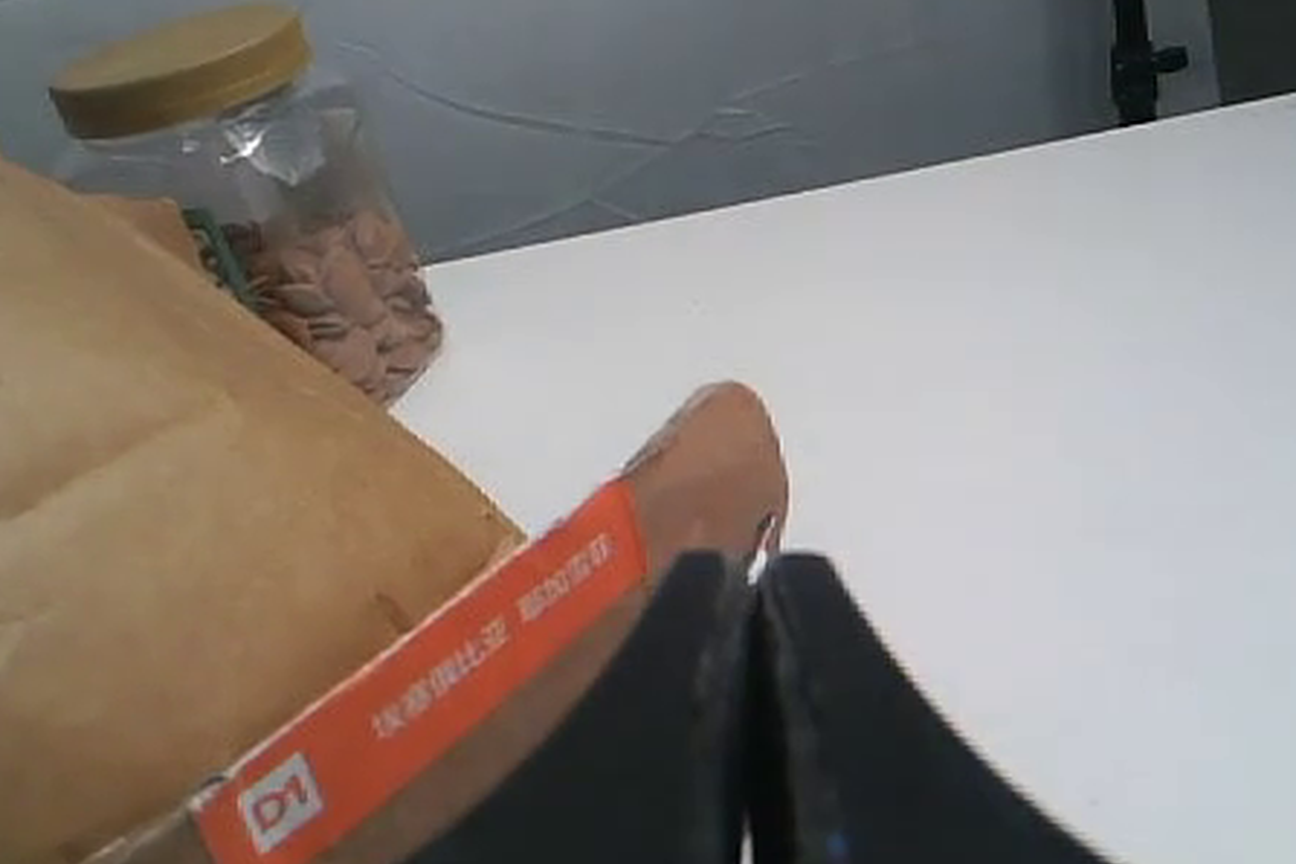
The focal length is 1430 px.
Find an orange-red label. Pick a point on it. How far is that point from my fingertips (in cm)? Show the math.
Where the fingertips would meet: pixel (749, 732), depth ≈ 12.0 cm
Orange-red label: pixel (430, 694), depth ≈ 18.3 cm
Forward = object depth − fingertip depth = 18.3 − 12.0 = 6.3 cm
Right of the fingertips ≈ -4.0 cm
Down from the fingertips ≈ 1.3 cm
Distance = √(forward² + right² + down²) = √(6.3² + (-4.0)² + 1.3²) = 7.6 cm
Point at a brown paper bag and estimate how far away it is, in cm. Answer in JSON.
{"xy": [42, 447], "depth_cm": 29.4}
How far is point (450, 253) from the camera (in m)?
1.016
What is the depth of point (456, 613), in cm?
18.5
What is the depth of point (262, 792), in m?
0.168
